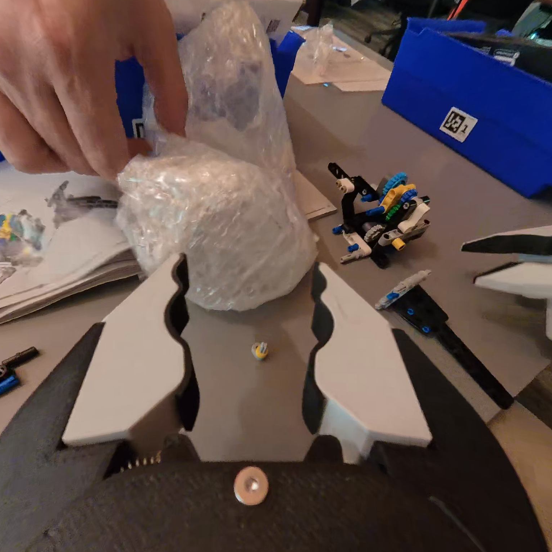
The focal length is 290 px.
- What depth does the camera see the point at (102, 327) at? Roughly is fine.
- approx. 0.09 m
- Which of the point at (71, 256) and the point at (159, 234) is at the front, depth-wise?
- the point at (159, 234)
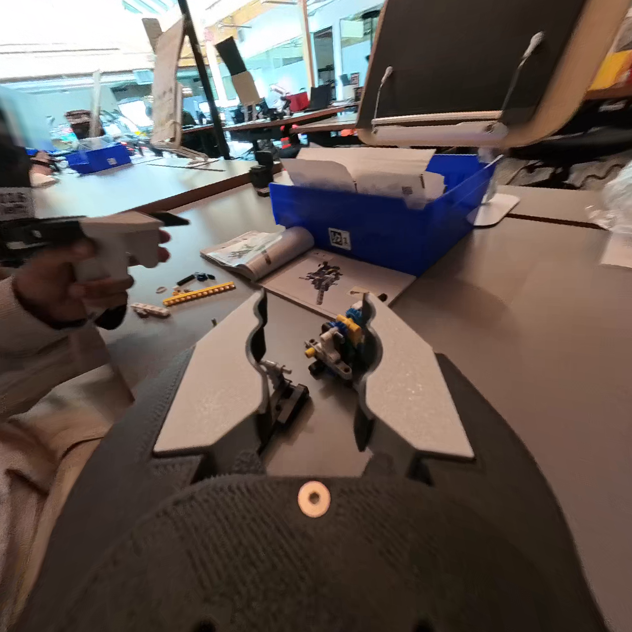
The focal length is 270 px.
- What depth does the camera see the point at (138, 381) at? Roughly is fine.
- approx. 0.28 m
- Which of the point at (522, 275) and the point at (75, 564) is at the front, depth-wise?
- the point at (75, 564)
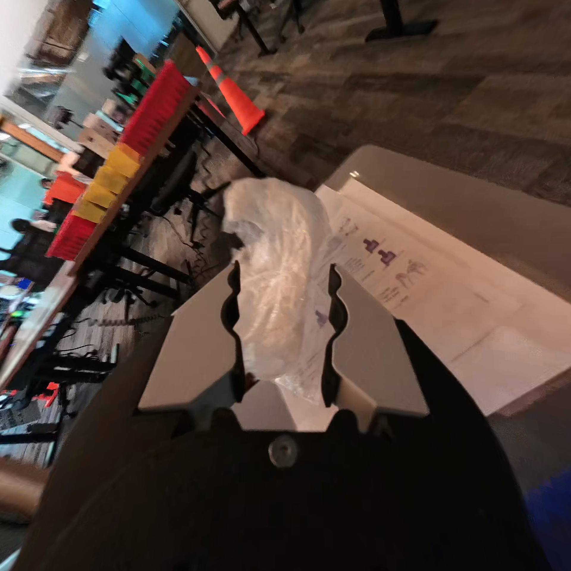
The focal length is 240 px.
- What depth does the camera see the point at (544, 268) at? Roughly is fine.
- approx. 0.18 m
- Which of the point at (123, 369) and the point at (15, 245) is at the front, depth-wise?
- the point at (123, 369)
